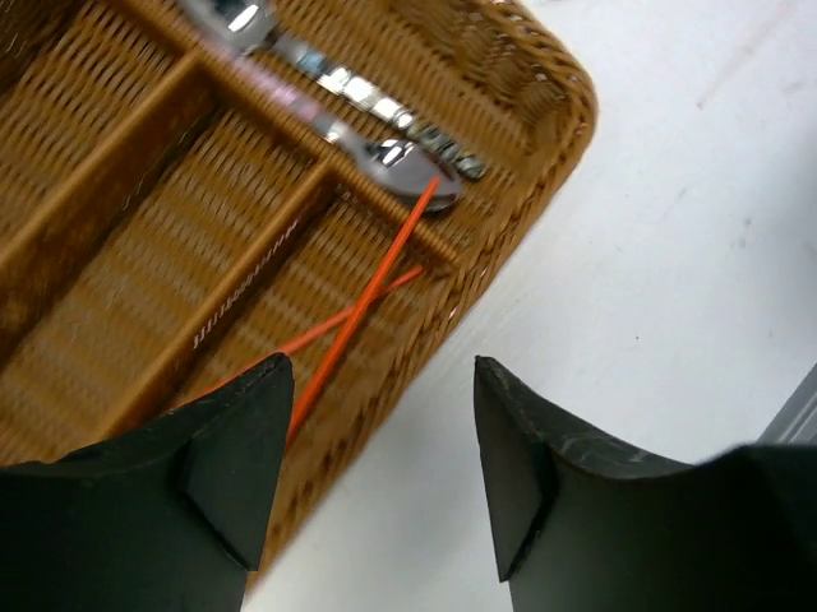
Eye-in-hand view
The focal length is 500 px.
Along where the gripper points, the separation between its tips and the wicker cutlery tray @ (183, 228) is 14.4 centimeters.
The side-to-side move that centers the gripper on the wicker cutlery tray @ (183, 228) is 12.5 centimeters to the left.
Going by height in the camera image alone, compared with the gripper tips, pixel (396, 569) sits lower.
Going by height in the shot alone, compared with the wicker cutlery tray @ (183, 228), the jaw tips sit lower.
